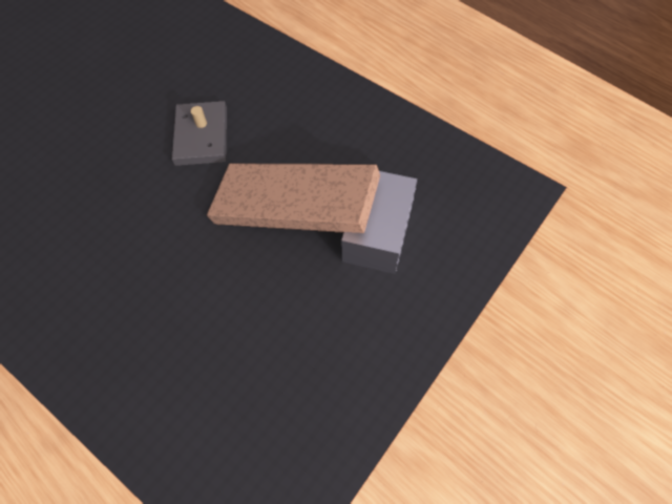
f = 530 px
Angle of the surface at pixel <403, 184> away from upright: 90 degrees
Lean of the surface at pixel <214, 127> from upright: 90 degrees
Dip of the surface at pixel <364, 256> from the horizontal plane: 90 degrees
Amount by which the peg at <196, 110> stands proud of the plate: 19mm
